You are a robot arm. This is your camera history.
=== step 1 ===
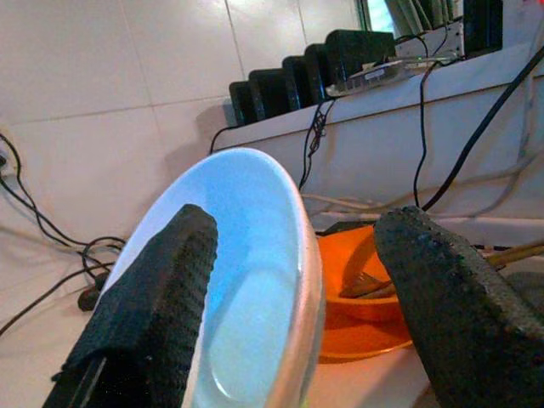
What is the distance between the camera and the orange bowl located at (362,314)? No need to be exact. From the viewpoint of this photo, the orange bowl located at (362,314) is 34 cm away.
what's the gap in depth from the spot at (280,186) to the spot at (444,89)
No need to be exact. The distance from the camera to the spot at (444,89) exceeds that to the spot at (280,186) by 26 cm.
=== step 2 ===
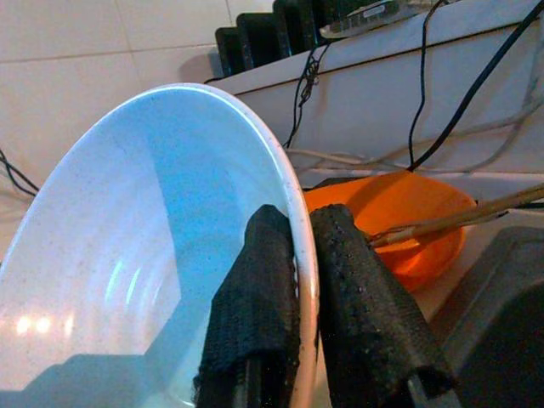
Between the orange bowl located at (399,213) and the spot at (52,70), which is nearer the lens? Depth-wise, of the spot at (52,70) and the orange bowl located at (399,213), the nearer is the orange bowl located at (399,213).
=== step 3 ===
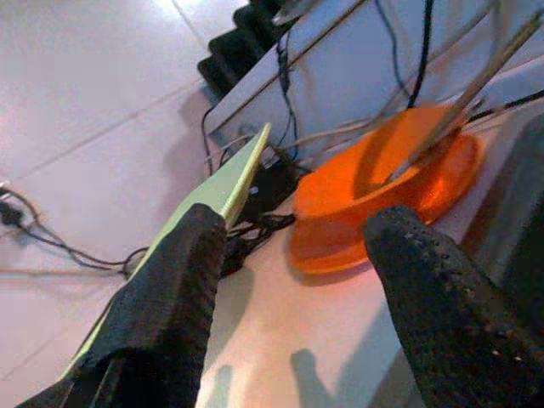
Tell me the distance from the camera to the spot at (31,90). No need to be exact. The camera sees the spot at (31,90) at a depth of 68 cm.
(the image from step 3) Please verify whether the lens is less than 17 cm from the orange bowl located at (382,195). No.
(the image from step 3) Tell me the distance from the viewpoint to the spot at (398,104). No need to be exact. The image puts the spot at (398,104) at a depth of 45 cm.
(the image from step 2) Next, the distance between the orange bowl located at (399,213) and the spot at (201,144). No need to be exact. The distance from the orange bowl located at (399,213) to the spot at (201,144) is 31 cm.
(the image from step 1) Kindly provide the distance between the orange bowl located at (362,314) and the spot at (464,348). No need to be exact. The orange bowl located at (362,314) and the spot at (464,348) are 29 cm apart.
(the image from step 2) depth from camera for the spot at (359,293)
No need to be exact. The camera sees the spot at (359,293) at a depth of 6 cm.
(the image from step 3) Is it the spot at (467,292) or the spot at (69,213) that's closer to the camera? The spot at (467,292) and the spot at (69,213) differ in depth, and the closer of them is the spot at (467,292).
